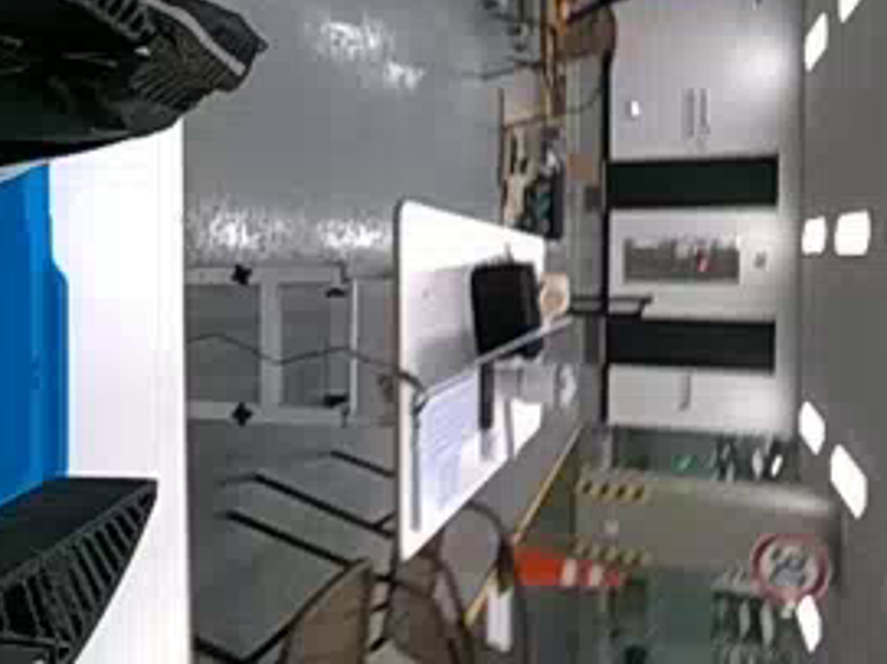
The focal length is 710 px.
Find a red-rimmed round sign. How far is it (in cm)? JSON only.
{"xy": [790, 557], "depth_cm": 427.1}
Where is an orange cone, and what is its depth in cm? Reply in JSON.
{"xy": [551, 570], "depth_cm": 453.9}
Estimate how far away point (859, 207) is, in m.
6.419
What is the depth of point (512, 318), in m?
1.501
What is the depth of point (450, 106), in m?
3.635
